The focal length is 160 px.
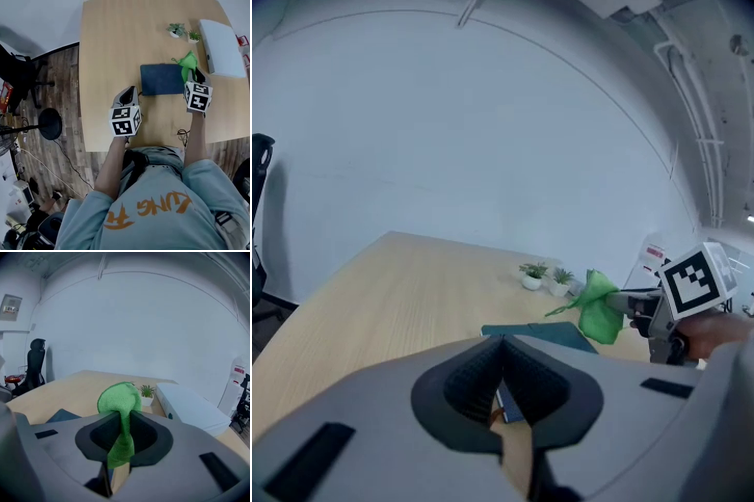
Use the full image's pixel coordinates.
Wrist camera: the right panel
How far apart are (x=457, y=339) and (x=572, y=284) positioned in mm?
435

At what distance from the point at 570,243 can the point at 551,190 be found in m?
0.409

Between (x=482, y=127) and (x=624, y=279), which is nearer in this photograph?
(x=482, y=127)

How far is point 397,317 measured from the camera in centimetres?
23.0

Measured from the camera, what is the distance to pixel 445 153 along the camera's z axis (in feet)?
2.326

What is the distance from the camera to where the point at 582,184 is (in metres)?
1.013

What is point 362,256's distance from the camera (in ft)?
1.218

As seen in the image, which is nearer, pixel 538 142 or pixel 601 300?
pixel 601 300

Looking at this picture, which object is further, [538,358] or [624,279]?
[624,279]

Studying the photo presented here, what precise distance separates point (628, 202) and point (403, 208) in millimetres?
1819

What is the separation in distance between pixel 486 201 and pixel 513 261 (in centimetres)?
37.0

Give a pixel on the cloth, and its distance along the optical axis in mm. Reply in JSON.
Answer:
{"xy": [596, 306], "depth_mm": 262}

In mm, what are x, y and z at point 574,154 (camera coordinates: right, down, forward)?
(491, -666, 931)

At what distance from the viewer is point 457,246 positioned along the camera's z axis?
27.99 inches

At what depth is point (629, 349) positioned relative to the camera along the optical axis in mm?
285

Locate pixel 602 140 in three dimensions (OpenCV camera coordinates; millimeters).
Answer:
(788, -877, 977)

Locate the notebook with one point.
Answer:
[541,336]

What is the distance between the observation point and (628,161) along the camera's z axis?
3.700ft

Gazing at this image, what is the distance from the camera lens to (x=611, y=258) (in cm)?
133.4
